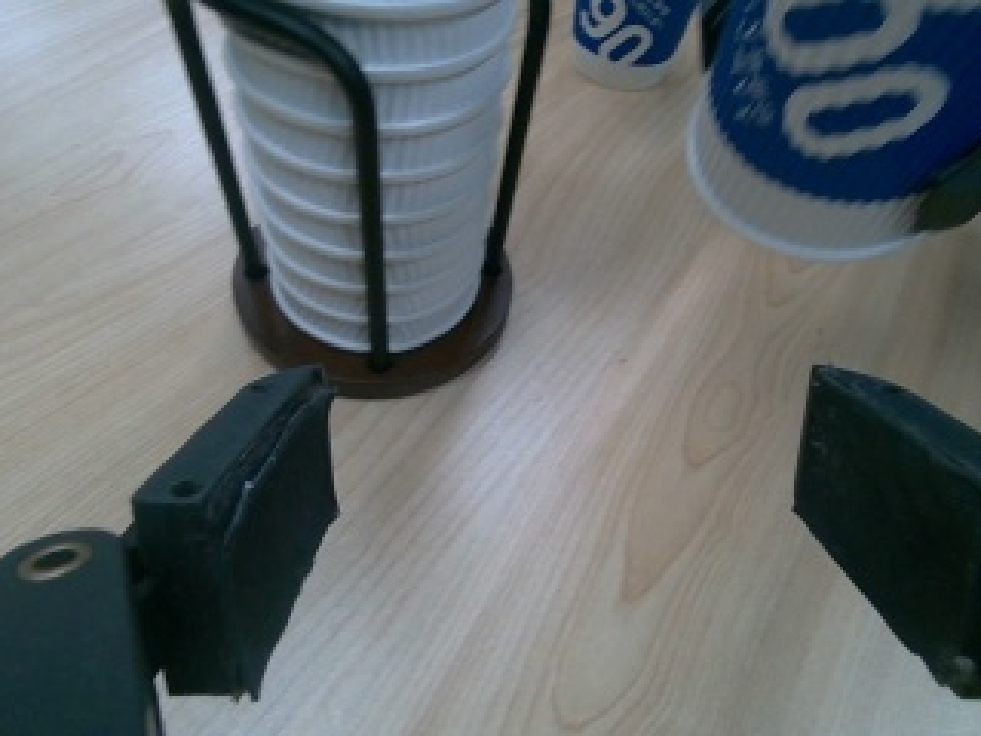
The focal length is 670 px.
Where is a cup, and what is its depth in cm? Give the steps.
Location: (626, 29)
Edge pixels: (577, 44), (675, 44)
Apparent size = 675 − 577 = 98 px
Physical size ≈ 5.4 cm
Depth = focal length × physical size ÷ apparent size = 670 × 5.4 ÷ 98 = 36.9 cm
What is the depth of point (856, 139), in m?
0.172
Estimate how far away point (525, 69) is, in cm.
19.7
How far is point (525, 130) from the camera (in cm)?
21.4
